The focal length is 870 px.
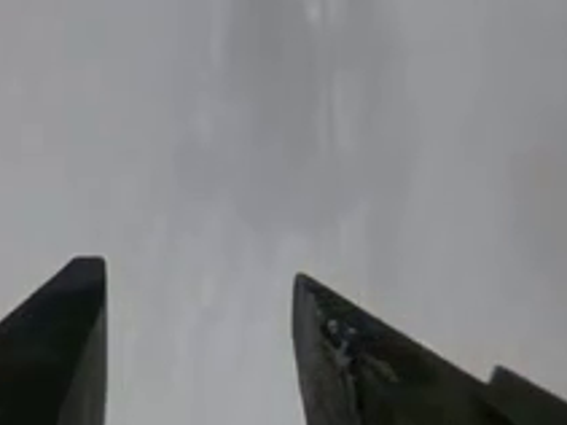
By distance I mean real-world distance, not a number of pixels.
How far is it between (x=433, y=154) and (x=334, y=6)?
0.323ft

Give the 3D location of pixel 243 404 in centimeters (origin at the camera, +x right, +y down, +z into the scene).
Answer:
(-1.5, 6.6, 31.0)

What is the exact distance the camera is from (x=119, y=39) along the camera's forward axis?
0.41 metres

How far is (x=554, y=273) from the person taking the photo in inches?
14.07

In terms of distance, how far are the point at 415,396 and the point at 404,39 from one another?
0.37 metres

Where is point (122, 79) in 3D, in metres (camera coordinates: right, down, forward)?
(-0.075, -0.061, 0.395)

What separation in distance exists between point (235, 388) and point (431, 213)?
0.11 meters

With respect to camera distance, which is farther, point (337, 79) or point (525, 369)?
point (337, 79)

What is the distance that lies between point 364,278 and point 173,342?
0.254ft

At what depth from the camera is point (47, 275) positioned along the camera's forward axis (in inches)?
13.01

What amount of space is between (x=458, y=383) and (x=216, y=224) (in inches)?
10.95

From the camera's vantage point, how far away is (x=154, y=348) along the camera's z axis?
31.8cm

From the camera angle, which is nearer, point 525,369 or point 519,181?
point 525,369

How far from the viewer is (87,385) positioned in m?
0.08

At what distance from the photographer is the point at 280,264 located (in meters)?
0.34

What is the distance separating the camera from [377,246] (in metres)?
0.35

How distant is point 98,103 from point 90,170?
39mm

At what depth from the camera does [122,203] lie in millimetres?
354

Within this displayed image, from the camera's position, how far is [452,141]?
0.39 m

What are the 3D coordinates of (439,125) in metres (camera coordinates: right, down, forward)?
(0.065, -0.039, 0.397)
